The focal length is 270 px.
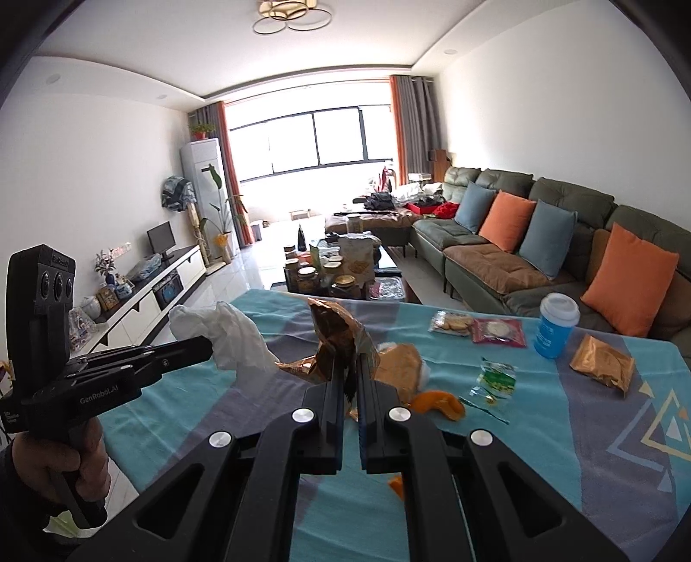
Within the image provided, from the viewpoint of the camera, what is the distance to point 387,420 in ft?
0.245

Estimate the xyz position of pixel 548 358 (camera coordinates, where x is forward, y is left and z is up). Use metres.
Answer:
(0.281, -0.275, -0.081)

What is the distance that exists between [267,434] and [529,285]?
1.361 metres

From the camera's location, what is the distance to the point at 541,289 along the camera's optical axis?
102.0 cm

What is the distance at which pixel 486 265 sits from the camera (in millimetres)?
1286

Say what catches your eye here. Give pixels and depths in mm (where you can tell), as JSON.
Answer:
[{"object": "small green-printed clear wrapper", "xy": [495, 381]}, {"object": "white lid", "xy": [560, 308], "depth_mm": 257}, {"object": "crumpled gold foil wrapper", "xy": [335, 342], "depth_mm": 123}]

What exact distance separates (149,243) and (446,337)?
3.035 m

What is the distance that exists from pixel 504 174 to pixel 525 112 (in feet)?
2.108

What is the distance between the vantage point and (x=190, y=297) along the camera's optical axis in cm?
244.7

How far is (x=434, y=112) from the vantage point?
9.986 feet

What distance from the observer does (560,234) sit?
3.390 feet

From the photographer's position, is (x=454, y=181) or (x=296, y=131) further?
(x=296, y=131)

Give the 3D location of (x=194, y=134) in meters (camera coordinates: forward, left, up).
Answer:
(2.719, 2.150, 2.306)

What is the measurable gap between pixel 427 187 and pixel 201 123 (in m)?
3.380

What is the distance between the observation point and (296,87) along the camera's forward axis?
293.3 centimetres

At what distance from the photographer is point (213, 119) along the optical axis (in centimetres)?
282.9

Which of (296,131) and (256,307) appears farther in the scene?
(296,131)

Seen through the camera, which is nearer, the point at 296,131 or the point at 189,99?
the point at 189,99
